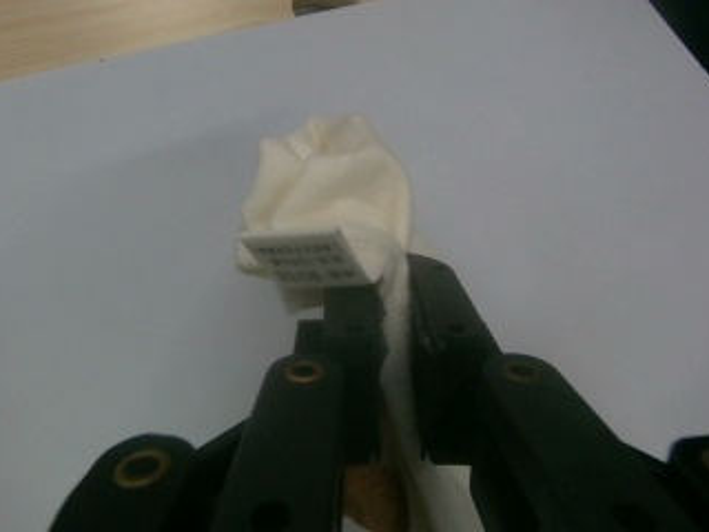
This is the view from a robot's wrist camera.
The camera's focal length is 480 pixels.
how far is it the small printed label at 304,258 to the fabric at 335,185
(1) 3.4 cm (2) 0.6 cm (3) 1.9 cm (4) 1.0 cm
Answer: 1
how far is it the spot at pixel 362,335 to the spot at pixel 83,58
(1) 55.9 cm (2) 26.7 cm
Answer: 2
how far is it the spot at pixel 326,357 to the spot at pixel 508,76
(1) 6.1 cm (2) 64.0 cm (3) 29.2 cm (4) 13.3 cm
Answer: 3
